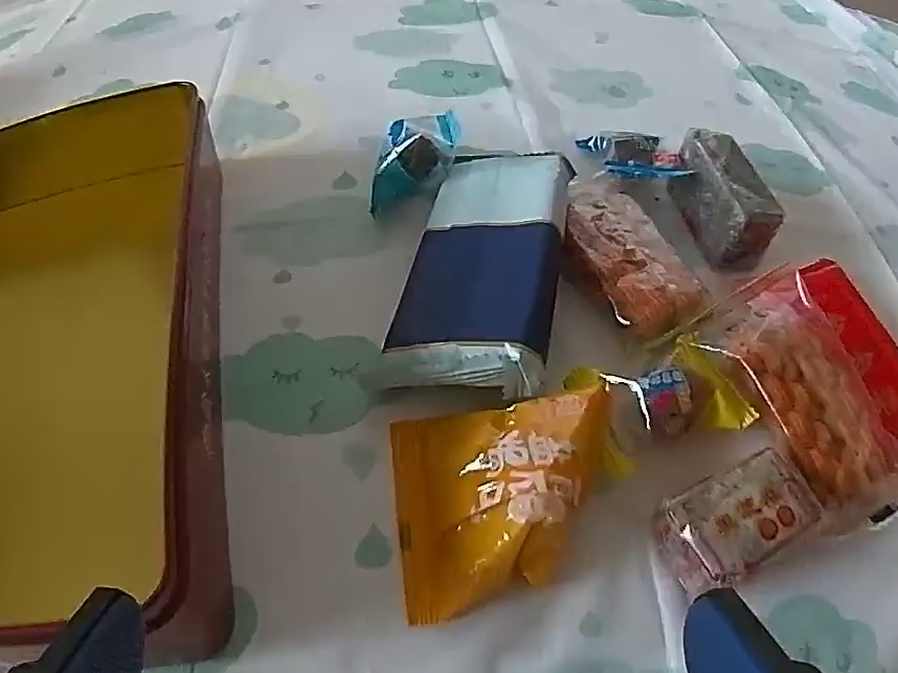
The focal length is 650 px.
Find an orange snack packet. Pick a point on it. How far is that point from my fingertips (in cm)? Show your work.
Where the fingertips would meet: pixel (413, 576), depth ≈ 13.1 cm
Orange snack packet: pixel (491, 488), depth ≈ 17.7 cm
Forward = object depth - fingertip depth = 17.7 - 13.1 = 4.6 cm
Right of the fingertips ≈ 2.1 cm
Down from the fingertips ≈ -1.3 cm
Total distance = √(forward² + right² + down²) = √(4.6² + 2.1² + (-1.3)²) = 5.2 cm
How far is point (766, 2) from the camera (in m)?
0.450
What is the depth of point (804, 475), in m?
0.183
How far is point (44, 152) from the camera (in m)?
0.260
